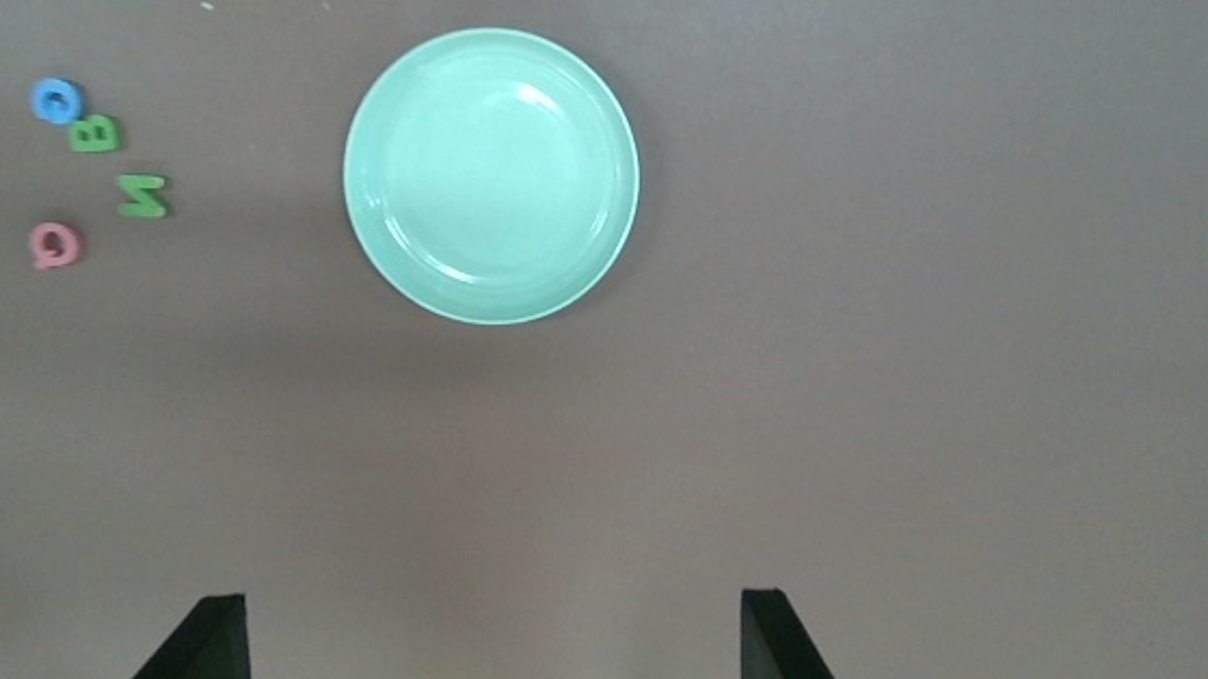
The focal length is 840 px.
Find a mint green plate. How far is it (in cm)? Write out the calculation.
Pixel: (489, 163)
Endpoints: (344, 176), (638, 176)
Size in pixels = 638 - 344 = 294 px
Real size ~ 19.8 cm
Distance = focal length * real size / size in pixels = 840 * 19.8 / 294 = 56.6 cm
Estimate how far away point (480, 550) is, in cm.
65.5
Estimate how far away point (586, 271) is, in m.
0.581
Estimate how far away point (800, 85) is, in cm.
56.3
